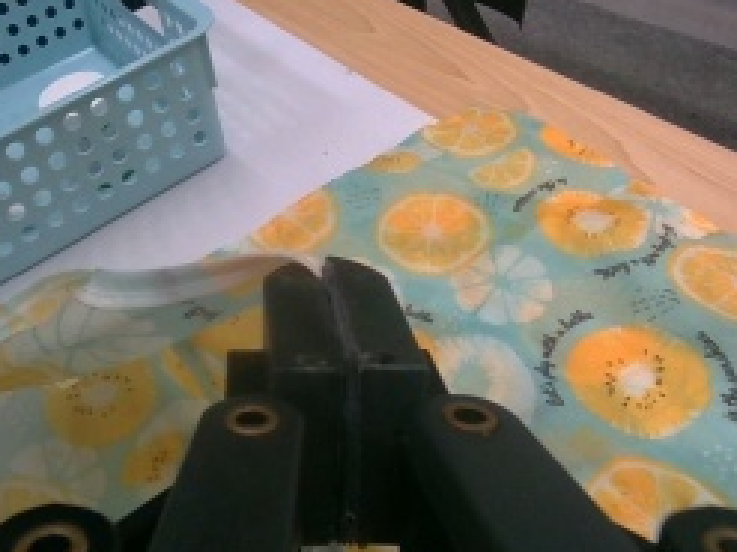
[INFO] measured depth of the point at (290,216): 0.32 m
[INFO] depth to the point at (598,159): 0.34 m
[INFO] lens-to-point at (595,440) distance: 0.25 m
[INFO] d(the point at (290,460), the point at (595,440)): 0.20 m
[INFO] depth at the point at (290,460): 0.07 m
